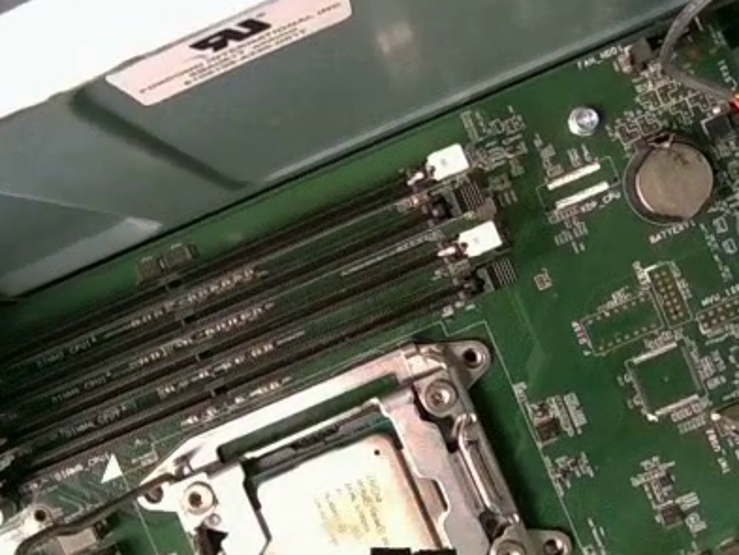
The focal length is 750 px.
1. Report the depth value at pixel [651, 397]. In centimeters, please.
Somewhere near 20.0 cm.
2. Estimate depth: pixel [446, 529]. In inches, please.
7.7 in from the camera.
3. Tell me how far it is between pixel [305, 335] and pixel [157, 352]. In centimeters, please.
4.1 cm or so.
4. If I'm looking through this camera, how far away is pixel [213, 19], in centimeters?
5.3 cm, roughly.
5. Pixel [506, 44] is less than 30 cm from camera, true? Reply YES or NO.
YES
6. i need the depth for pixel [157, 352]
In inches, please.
Close to 7.9 in.
